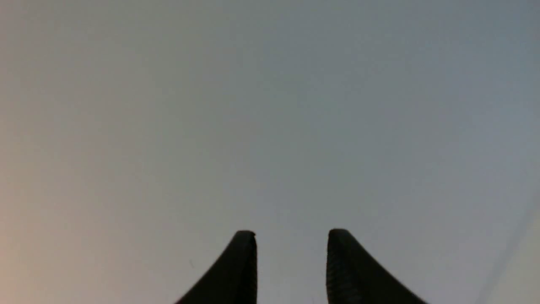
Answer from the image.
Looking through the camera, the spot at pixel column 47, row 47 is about 45.2 centimeters away.
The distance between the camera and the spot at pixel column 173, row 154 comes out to 48.4 centimeters.
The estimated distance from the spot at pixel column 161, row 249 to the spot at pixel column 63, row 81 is 23.9 centimeters.
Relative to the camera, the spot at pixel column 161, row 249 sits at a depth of 50.2 centimeters.
